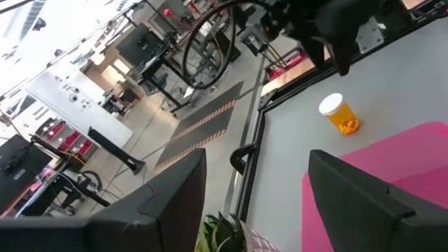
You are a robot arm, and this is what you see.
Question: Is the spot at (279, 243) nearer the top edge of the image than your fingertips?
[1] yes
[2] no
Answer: 2

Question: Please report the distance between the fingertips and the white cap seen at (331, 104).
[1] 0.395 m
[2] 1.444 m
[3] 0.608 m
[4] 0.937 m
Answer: 1

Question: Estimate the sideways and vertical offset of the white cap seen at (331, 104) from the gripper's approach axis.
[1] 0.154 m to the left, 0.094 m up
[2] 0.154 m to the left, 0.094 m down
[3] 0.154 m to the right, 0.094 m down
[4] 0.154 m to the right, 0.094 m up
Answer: 3

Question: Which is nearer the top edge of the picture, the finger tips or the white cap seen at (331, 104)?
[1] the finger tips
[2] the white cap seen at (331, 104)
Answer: 2

